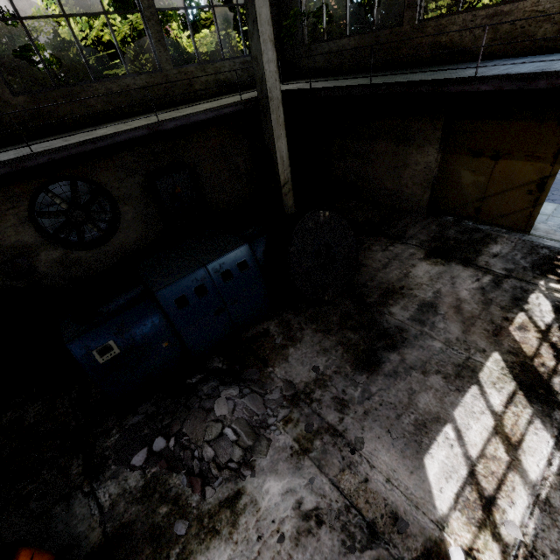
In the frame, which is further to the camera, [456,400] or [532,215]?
[532,215]

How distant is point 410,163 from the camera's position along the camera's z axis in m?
8.93

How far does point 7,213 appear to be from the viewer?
7238mm

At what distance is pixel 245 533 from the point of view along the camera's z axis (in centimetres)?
368

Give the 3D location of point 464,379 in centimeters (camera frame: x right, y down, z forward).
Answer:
(320, 172, 486)

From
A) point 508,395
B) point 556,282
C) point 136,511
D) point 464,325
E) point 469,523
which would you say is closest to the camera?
point 469,523

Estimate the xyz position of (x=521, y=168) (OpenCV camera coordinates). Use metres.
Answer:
(6.22, -2.87, 7.20)

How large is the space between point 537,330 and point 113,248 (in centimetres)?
1132

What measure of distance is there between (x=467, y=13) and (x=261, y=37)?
471 centimetres

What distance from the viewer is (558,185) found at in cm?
1046

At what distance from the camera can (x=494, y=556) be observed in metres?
3.21

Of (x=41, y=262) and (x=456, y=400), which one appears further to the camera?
(x=41, y=262)

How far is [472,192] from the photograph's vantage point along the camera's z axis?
8.32 metres

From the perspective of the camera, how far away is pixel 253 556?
138 inches

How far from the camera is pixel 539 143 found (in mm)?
6723

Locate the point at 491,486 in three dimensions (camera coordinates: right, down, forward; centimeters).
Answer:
(279, 272, 370)

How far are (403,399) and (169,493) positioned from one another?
3.96 m

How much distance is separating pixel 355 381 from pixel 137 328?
4033 millimetres

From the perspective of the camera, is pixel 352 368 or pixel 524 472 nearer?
pixel 524 472

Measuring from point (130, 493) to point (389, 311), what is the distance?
5762 mm

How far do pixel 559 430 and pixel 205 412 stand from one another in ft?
17.4

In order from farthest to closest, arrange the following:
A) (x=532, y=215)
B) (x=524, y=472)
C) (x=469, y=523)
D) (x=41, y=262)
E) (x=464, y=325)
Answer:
1. (x=41, y=262)
2. (x=532, y=215)
3. (x=464, y=325)
4. (x=524, y=472)
5. (x=469, y=523)

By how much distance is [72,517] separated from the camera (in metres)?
4.10
